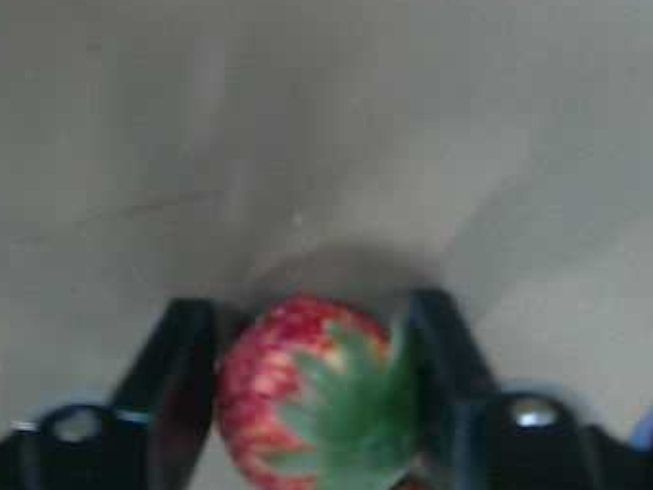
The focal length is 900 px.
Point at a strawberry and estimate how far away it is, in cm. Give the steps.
Pixel: (315, 392)
Edges: (217, 406), (415, 406)
Span in pixels = 415 − 217 = 198 px
Real span ≈ 3.0 cm
Distance = focal length × real span / span in pixels = 900 × 3.0 / 198 = 13.6 cm
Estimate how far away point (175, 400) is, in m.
0.118
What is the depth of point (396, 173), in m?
0.130
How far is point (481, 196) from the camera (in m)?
0.134
